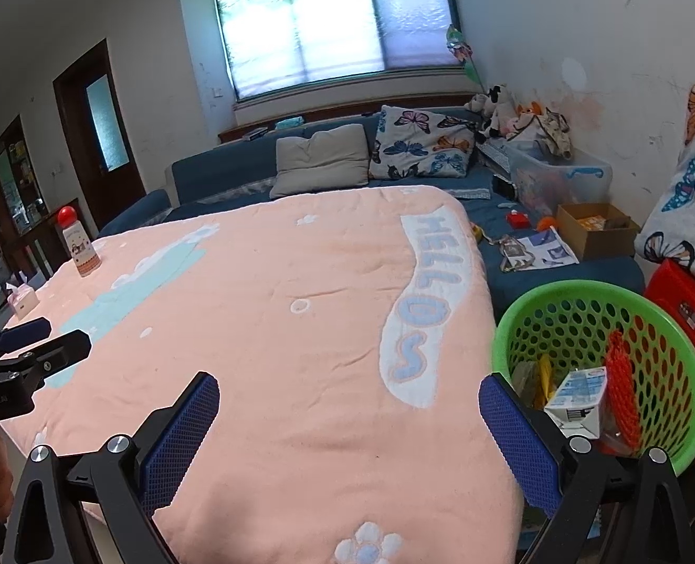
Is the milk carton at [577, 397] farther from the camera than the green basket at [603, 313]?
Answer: no
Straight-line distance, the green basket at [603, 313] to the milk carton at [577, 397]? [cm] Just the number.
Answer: 13.5
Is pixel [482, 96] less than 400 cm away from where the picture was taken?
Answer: yes
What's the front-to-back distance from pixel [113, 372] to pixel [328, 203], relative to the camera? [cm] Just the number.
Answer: 33.3
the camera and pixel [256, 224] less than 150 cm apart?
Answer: yes
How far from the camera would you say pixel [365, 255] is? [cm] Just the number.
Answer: 46.1
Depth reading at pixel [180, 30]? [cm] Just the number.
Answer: 158.6
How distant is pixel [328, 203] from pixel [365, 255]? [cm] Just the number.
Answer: 25.0
